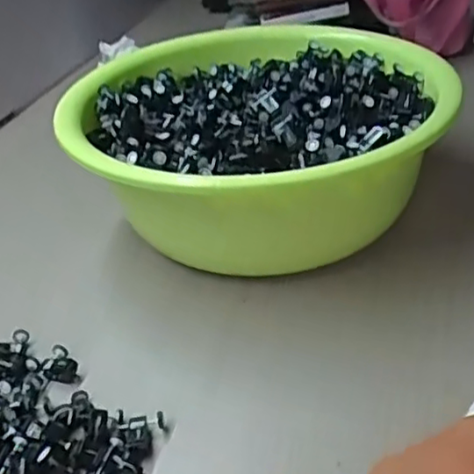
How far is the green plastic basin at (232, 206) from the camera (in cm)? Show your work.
Endpoints: (54, 111), (458, 109)
Real span ≈ 35.1 cm
Apparent span = sqrt((458 - 54)^2 + (111 - 109)^2) = 404 px
Focal length ≈ 640 px
Depth = focal length * real span / apparent span = 640 * 35.1 / 404 = 55.6 cm
